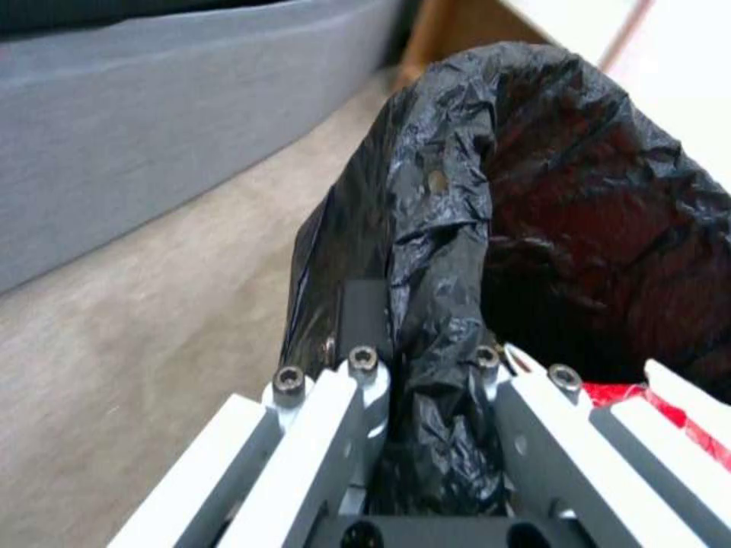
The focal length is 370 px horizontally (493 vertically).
Now find how far the surface at x=67, y=492 is from the surface at x=706, y=264. [millimetres] Answer in a sentence. The Euclidean distance from the surface at x=706, y=264 to the surface at x=67, y=492 measures 464 mm.
how far away is the surface at x=470, y=29 from the camera in this shot
[millimetres] Answer in a sentence. Relative to the camera, the surface at x=470, y=29 sits at a depth of 1129 mm.
how far between the surface at x=137, y=259 and the surface at x=470, y=29
[millimetres] Answer in a sentence. A straight line from the surface at x=137, y=259 to the surface at x=470, y=29 would be 1058 mm long.
Say how far the surface at x=385, y=224 is from the surface at x=98, y=251. [millimetres] Answer in a sentence. The vector from the surface at x=385, y=224 to the surface at x=98, y=251 has a length of 442 mm.
What's the camera's distance to the surface at x=137, y=259? [millimetres] Tell me briefly. The surface at x=137, y=259 sits 446 mm from the camera.
i need the depth for the surface at x=67, y=492
[millimetres] Answer in a sentence. The image puts the surface at x=67, y=492 at a depth of 312 mm.
Distance of the surface at x=706, y=264 from the lens? [millimetres] Answer in a sentence. The distance from the camera to the surface at x=706, y=264 is 191 mm.
distance from camera to the surface at x=98, y=251? [millimetres] Answer in a sentence. The camera is separated from the surface at x=98, y=251 by 430 mm.
